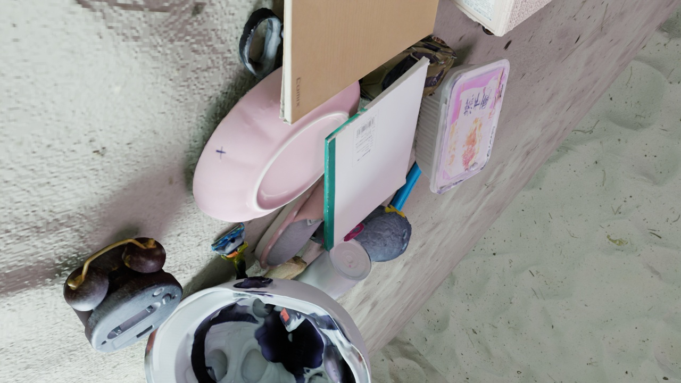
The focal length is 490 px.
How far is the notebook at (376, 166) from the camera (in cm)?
54.1
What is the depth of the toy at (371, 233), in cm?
83.0
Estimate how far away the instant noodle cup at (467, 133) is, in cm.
67.5
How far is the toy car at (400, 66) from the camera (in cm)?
53.5
